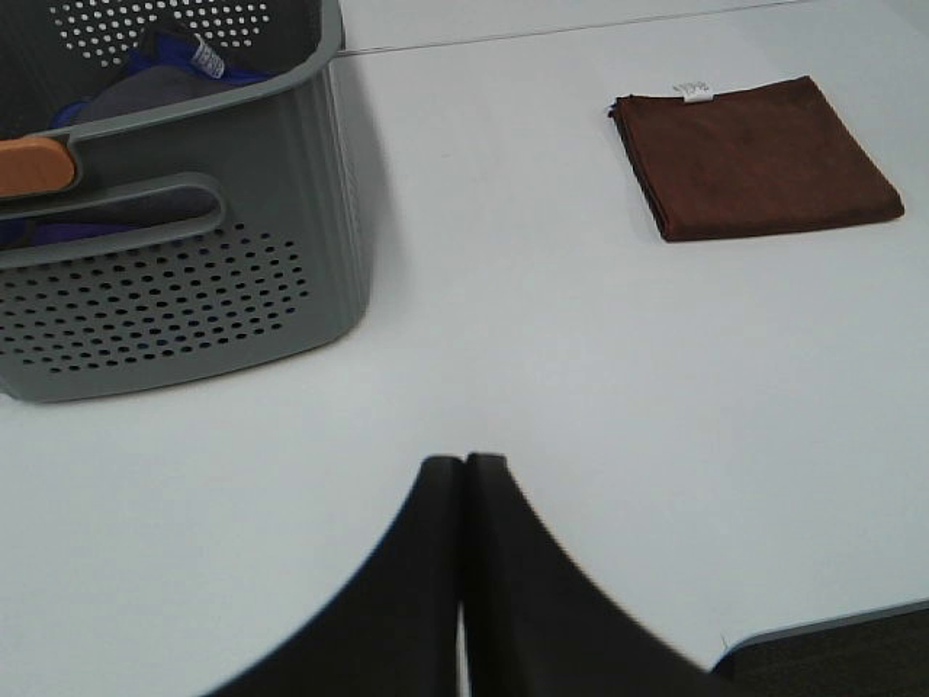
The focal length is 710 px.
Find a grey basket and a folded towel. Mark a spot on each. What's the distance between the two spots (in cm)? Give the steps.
Grey basket: at (190, 278), depth ~ 37.6 cm
Folded towel: at (755, 159), depth ~ 54.1 cm
Offset across the image ~ 37.5 cm
Depth offset = 54.1 - 37.6 = 16.5 cm
Straight-line distance = sqrt(offset across the image**2 + depth offset**2) = sqrt(37.5**2 + 16.5**2) = 41.0 cm
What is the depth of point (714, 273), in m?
0.484
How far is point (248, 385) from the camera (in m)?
0.443
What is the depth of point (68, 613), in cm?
35.9
